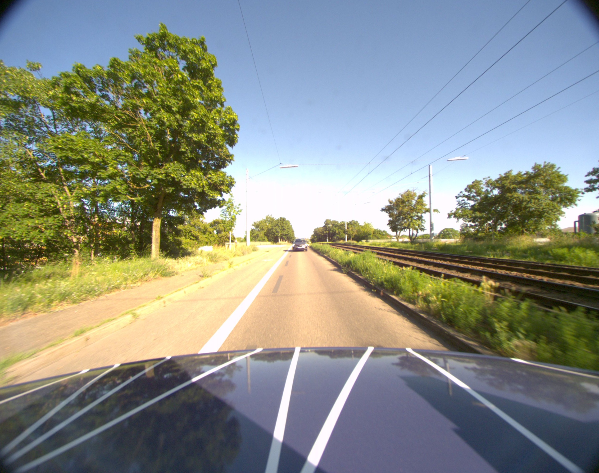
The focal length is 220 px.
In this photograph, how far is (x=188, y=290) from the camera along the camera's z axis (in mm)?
7041

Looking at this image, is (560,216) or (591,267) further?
(560,216)

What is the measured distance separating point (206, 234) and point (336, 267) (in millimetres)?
25293

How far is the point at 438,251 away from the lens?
53.1 feet

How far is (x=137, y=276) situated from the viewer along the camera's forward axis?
7.76 m

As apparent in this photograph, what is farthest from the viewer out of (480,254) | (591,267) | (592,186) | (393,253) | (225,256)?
(592,186)

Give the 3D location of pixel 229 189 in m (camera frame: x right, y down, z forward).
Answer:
(-3.48, -2.32, 10.64)

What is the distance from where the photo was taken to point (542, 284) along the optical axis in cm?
588

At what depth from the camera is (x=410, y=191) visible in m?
35.2

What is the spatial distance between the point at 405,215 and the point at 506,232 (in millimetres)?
11991

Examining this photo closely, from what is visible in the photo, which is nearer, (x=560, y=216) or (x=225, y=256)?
(x=225, y=256)

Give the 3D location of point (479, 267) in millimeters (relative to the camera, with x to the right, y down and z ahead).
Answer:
(7433, 1303, 8973)

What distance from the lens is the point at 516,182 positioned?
931 inches

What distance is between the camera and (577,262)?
26.9ft

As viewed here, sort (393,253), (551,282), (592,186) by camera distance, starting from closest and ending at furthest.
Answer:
1. (551,282)
2. (393,253)
3. (592,186)

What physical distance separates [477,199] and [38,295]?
4547cm

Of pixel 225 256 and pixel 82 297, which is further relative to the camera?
pixel 225 256

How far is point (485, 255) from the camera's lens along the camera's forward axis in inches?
496

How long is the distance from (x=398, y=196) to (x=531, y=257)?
30955 millimetres

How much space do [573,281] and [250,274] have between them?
11381 mm

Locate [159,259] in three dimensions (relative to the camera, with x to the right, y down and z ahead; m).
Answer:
(-6.42, 1.06, 9.76)

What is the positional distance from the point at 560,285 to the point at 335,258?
917 centimetres

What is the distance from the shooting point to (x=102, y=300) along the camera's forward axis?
225 inches
